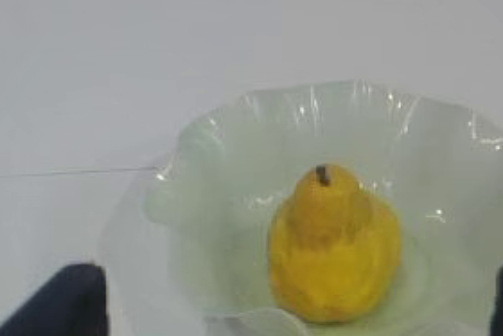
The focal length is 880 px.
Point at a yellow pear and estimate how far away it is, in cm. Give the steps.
Position in the image: (336, 238)
Endpoints: (278, 211), (385, 293)
Apparent span = √((385 − 278)² + (293 − 211)²) = 135 px
Actual span ≈ 6.6 cm
Distance = focal length × actual span / apparent span = 880 × 6.6 / 135 = 43.0 cm
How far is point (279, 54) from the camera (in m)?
0.691
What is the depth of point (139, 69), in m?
0.664
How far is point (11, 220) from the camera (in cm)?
51.5
